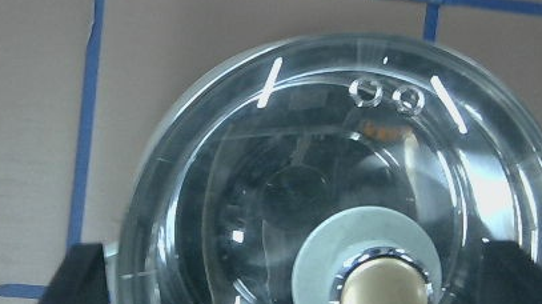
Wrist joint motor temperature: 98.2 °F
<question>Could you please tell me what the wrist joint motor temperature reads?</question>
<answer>It reads 98.2 °F.</answer>
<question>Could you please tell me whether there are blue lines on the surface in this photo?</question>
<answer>Yes, blue lines run across the surface.</answer>
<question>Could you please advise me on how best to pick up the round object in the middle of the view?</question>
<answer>Grip it gently but firmly by its raised knob and lift it slowly, as it may be breakable glass.</answer>
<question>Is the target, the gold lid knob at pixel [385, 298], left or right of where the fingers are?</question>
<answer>right</answer>
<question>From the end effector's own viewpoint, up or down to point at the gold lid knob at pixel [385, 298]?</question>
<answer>down</answer>
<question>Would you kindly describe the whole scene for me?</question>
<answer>A round, shiny, transparent object that looks like a glass lid fills much of the view, with a pale knob near the bottom of the photo. It is over a tan or greyish surface marked with blue lines. Dark parts, likely the gripper's fingers, show at the lower left and lower right.</answer>
